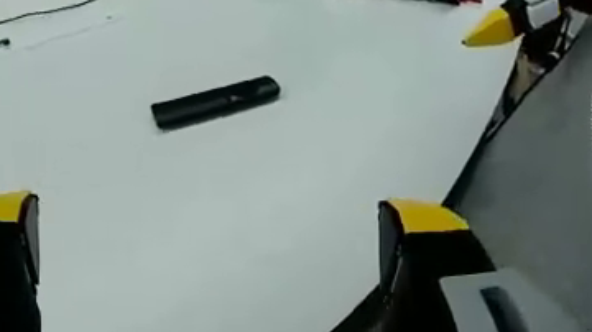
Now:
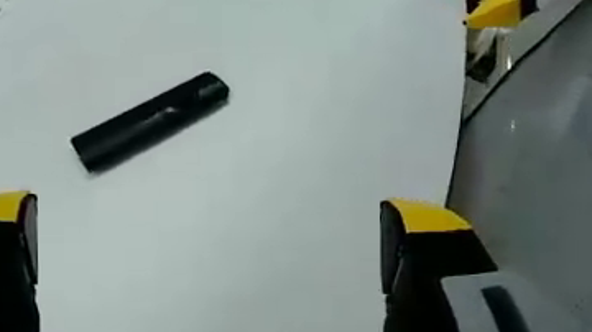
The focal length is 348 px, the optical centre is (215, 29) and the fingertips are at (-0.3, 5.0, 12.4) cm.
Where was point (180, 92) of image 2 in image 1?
[243, 86]
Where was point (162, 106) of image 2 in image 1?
[227, 94]
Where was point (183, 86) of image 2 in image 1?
[247, 82]
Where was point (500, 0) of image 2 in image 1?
[493, 19]
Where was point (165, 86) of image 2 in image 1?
[234, 81]
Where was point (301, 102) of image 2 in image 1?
[340, 107]
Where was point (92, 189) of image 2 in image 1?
[158, 142]
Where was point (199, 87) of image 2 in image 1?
[259, 86]
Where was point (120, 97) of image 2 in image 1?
[197, 86]
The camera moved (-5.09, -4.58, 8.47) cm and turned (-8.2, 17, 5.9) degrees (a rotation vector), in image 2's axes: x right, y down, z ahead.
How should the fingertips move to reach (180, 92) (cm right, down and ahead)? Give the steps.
In image 1: (243, 86)
Lens distortion: small
Without the rotation = (243, 86) rotated by (8.2, -17, -5.9) degrees = (142, 38)
Shift in y = 38 − 92 = -54 px
Pixels from centre = 38 − 29 = 9 px
Depth = (focal length × move down − pixels from centre × move ahead) / shift = (348 × (-4.58) − 9 × 8.47) / (-54) = (-1593.84 − 76.23) / (-54) = -1670.07 / (-54) = 30.9 cm
Right of the camera = (x − centre x) × depth / focal length = (180 − 215) × 30.9 / 348 = -3.1 cm
Down from the camera = (y − centre y) × depth / focal length = (92 − 29) × 30.9 / 348 = 5.6 cm
From the fingertips = (right, down, depth) − fingertips = (-3.1, 5.6, 30.9) − (-0.3, 5.0, 12.4) = (-2.8, 0.6, 18.5) cm
Would closing now pinch that exact spot? no
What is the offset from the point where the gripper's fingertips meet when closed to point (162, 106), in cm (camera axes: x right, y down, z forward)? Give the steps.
In image 1: (227, 94)
Lens distortion: small
Without the rotation = (227, 94) rotated by (8.2, -17, -5.9) degrees = (127, 48)
Shift in y = 48 − 106 = -58 px
Pixels from centre = 48 − 29 = 19 px
Depth = (focal length × move down − pixels from centre × move ahead) / shift = (348 × (-4.58) − 19 × 8.47) / (-58) = (-1593.84 − 160.93) / (-58) = -1754.77 / (-58) = 30.3 cm
Right of the camera ≈ -4.7 cm
Down from the camera ≈ 6.9 cm
From the fingertips = (right, down, depth) − fingertips = (-4.7, 6.9, 30.3) − (-0.3, 5.0, 12.4) = (-4.4, 1.9, 17.9) cm
Would closing now pinch that exact spot? no
